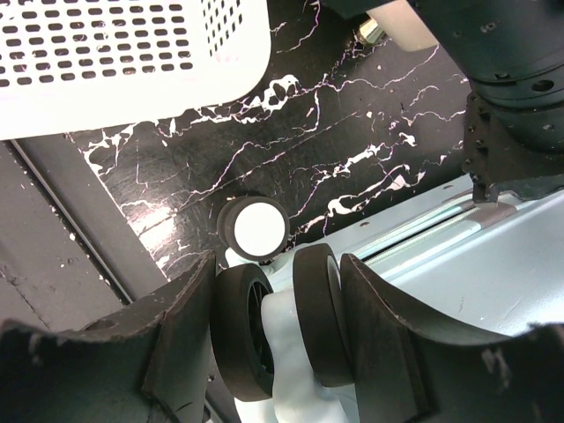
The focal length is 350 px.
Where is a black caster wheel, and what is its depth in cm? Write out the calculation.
Position in the image: (241, 350)
Endpoints: (240, 265), (243, 400)
Apparent span = sqrt((243 - 240)^2 + (400 - 265)^2) = 135 px
Physical span: about 4.9 cm
Depth = focal length * physical span / apparent span = 350 * 4.9 / 135 = 12.7 cm
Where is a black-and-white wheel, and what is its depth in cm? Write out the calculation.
Position in the image: (253, 224)
Endpoints: (218, 229), (289, 229)
Apparent span = 289 - 218 = 71 px
Physical span: about 6.7 cm
Depth = focal length * physical span / apparent span = 350 * 6.7 / 71 = 33.0 cm
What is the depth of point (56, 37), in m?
0.273
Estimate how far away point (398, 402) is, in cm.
6.9
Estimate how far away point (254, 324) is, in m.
0.132
